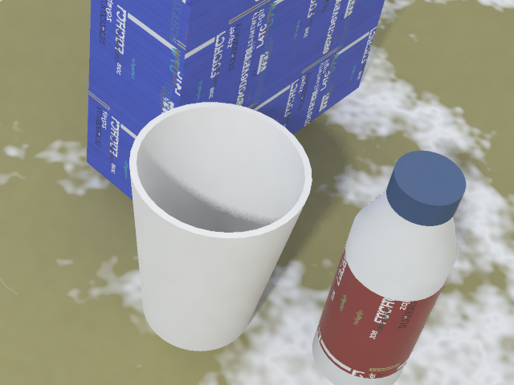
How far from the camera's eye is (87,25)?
642mm

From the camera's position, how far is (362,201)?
1.890ft

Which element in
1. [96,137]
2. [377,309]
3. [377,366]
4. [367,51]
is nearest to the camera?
[377,309]

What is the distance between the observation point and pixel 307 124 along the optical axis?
61.1 centimetres

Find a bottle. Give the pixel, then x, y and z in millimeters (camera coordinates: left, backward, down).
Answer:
(390, 273), at (-56, -422, 34)

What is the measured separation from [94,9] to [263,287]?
155mm

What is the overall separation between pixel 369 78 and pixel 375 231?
0.243m

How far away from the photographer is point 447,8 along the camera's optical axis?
2.325ft

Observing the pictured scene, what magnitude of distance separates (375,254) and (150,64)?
141mm

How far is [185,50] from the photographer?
17.66 inches

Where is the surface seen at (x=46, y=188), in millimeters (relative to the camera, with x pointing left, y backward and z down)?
(115, -548, -2)

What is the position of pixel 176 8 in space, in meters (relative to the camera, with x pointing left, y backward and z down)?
(0.035, -0.438, -0.080)

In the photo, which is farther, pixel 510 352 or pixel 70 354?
pixel 510 352

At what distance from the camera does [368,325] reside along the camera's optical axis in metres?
0.450

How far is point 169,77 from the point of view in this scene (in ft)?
1.535

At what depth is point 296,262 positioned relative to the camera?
21.26 inches

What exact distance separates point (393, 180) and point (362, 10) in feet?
0.626
